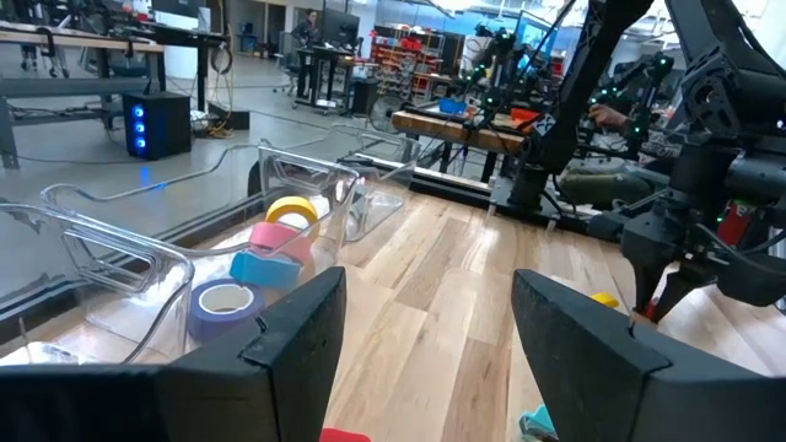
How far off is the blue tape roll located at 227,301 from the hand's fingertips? ~274 mm.
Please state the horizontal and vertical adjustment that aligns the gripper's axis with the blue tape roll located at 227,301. 152 mm left; 119 mm down.
